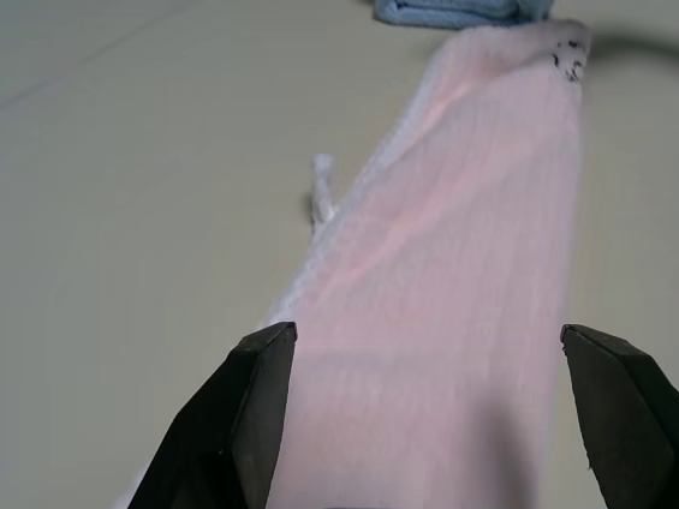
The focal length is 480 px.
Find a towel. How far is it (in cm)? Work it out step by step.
Position in the image: (423, 299)
Opposite edges: (293, 283), (561, 322)
Apparent size = √((561 − 293)² + (322 − 283)²) = 271 px
True size ≈ 11.6 cm
Distance = focal length × true size / apparent size = 480 × 11.6 / 271 = 20.5 cm
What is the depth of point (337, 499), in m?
0.15
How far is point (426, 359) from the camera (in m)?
0.18
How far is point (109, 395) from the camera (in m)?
0.17
